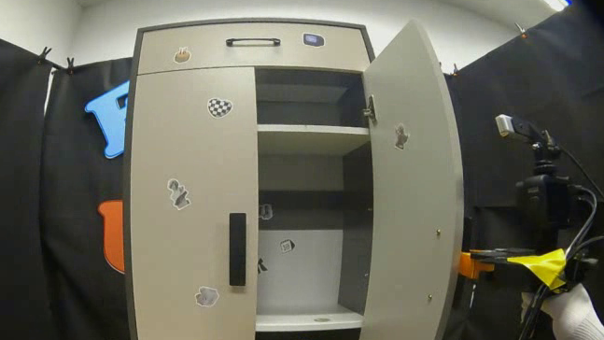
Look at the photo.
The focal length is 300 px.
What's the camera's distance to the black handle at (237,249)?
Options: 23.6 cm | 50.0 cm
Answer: 50.0 cm
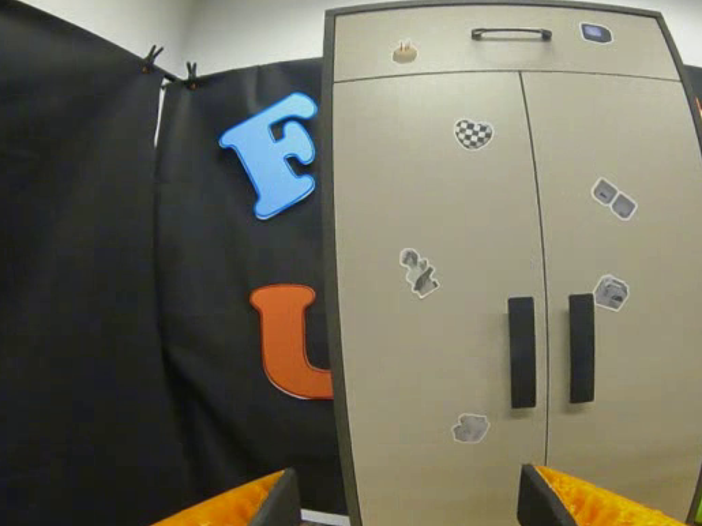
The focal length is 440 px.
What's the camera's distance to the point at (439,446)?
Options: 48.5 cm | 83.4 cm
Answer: 48.5 cm
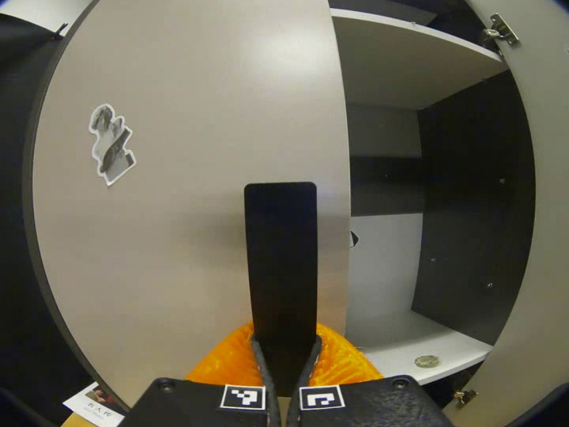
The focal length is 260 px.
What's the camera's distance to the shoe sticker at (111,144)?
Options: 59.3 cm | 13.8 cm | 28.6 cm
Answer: 13.8 cm
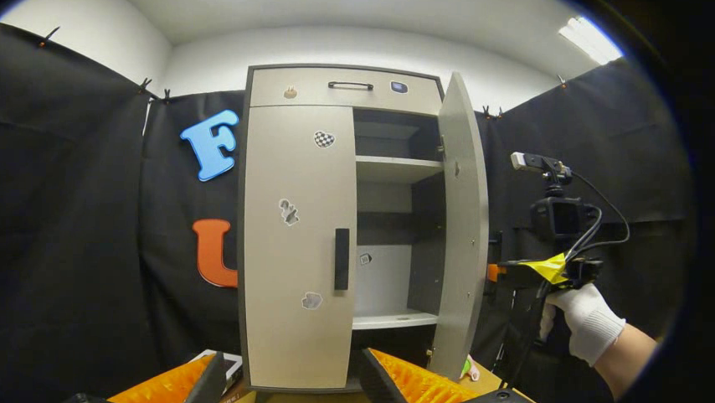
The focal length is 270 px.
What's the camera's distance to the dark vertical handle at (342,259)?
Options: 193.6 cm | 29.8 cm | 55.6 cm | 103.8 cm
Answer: 55.6 cm
